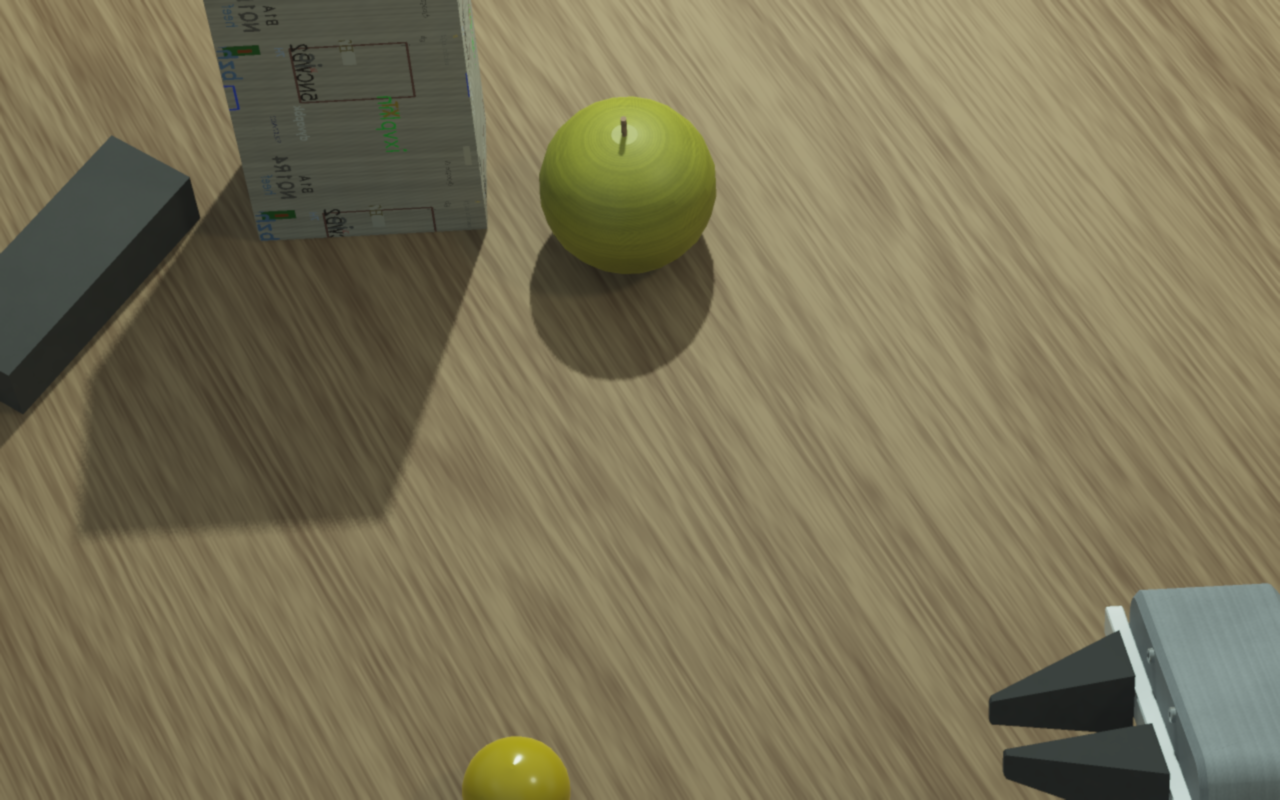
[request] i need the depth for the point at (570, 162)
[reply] 122 centimetres.
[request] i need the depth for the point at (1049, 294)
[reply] 125 centimetres.
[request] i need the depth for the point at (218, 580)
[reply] 119 centimetres.
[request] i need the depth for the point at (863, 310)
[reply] 125 centimetres.
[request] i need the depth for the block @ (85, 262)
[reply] 124 centimetres.
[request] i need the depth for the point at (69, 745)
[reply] 116 centimetres.
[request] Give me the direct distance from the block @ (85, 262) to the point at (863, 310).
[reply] 32 centimetres.
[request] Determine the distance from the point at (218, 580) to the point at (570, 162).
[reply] 22 centimetres.
